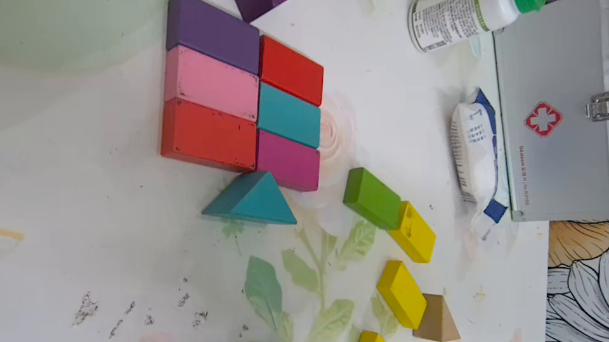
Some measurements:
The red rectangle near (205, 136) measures 3 centimetres across.
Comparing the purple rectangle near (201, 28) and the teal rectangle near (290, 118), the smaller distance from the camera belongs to the purple rectangle.
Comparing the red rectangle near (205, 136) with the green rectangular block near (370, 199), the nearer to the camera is the red rectangle.
